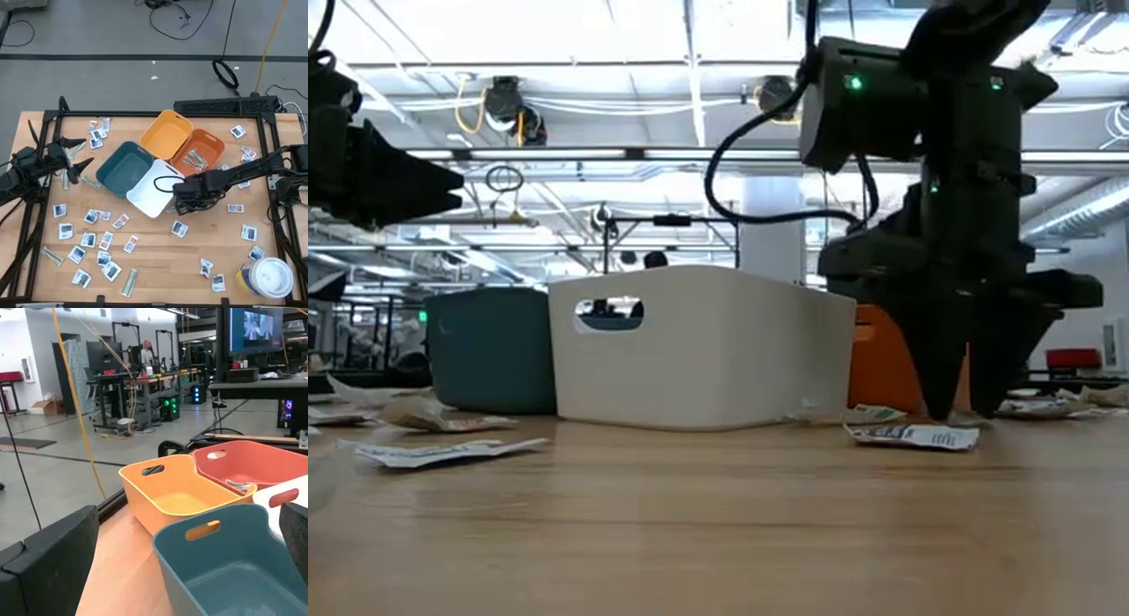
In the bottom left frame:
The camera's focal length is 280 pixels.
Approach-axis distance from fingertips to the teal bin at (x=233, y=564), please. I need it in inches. Approximately 7.2 in
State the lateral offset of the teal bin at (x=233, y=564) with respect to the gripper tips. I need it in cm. 7.8 cm right
